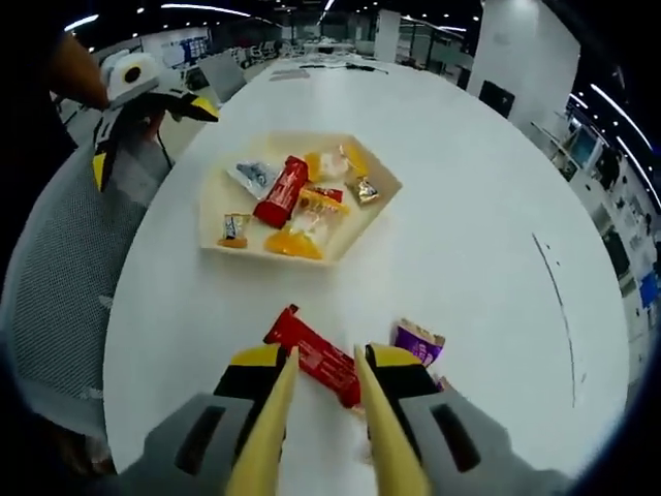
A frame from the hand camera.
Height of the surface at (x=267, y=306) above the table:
0.0 inches.
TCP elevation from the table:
1.2 inches.
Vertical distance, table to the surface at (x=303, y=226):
0.9 inches.
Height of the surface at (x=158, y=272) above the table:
0.0 inches.
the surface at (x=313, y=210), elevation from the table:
0.9 inches.
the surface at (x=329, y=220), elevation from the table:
0.7 inches.
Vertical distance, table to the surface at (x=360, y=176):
0.6 inches.
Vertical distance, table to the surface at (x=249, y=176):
0.8 inches.
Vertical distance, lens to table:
6.6 inches.
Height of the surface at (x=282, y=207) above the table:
0.8 inches.
